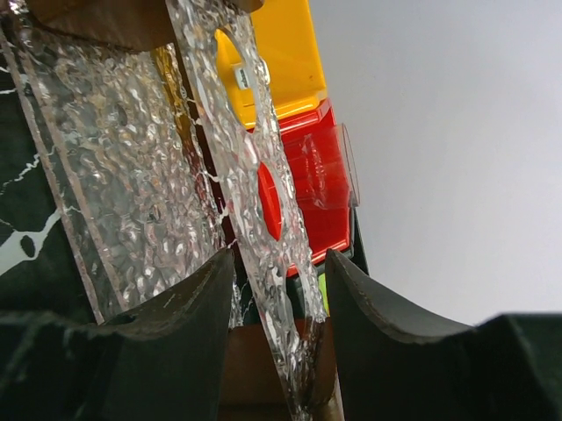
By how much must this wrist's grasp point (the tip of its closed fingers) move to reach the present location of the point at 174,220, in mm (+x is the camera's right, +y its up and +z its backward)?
(-61, 16, -45)

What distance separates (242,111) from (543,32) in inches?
18.77

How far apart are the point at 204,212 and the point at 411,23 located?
454 millimetres

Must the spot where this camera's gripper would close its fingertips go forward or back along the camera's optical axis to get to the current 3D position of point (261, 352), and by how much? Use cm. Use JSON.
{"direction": "forward", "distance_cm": 2.0}

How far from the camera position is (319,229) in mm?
331

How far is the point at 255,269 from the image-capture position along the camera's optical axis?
0.368 feet

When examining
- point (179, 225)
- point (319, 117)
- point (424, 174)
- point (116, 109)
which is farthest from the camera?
point (424, 174)

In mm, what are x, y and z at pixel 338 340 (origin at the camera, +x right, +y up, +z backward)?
(18, -43, -117)

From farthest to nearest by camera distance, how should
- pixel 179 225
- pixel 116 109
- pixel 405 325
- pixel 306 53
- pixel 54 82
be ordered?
pixel 306 53
pixel 179 225
pixel 116 109
pixel 54 82
pixel 405 325

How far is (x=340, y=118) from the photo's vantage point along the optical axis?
56.2 centimetres

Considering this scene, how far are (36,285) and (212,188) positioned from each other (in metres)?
0.15

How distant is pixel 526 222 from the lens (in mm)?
546

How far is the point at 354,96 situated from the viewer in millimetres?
546

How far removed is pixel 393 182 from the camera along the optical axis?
575 millimetres

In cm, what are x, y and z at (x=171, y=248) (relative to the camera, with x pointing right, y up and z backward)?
(-6.2, -1.9, -18.8)

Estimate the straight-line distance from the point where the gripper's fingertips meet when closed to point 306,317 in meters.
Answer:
0.03

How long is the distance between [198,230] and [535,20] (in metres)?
0.54

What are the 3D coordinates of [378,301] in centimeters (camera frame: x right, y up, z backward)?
(2.4, -2.2, -8.8)

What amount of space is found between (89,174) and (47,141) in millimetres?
20

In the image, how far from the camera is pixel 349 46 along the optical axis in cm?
52.5

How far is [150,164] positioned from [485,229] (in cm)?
55.7

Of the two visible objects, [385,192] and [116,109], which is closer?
[116,109]

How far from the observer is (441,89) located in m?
0.51

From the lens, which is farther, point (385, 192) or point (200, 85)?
point (385, 192)

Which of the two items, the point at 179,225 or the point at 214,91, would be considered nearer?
the point at 214,91

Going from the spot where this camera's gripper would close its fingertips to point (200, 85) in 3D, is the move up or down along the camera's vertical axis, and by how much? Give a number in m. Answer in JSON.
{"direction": "up", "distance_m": 0.056}

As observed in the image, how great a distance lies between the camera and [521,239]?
556 millimetres
